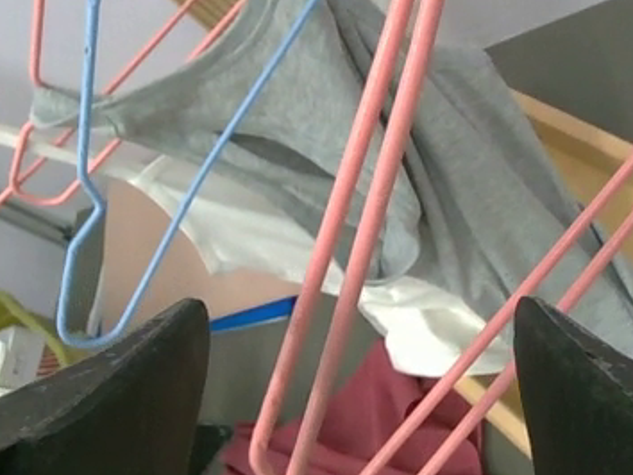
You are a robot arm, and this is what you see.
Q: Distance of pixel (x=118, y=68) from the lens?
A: approximately 78.7 cm
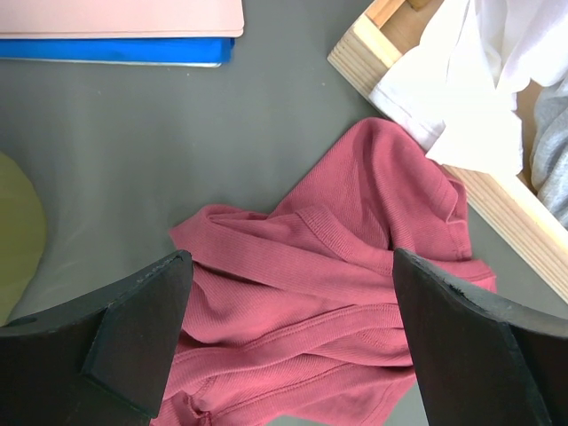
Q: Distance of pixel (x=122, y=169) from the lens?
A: approximately 25.3 cm
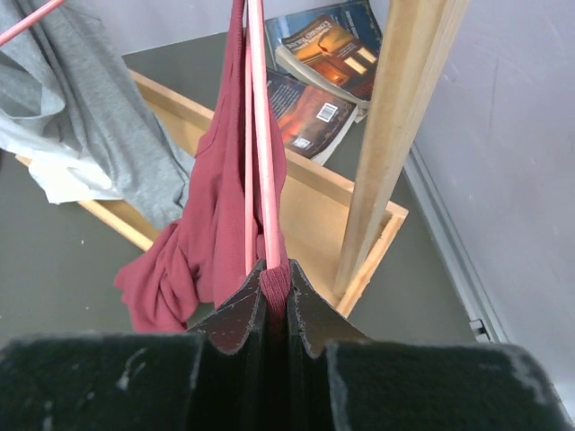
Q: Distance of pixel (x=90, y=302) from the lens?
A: approximately 50.5 cm
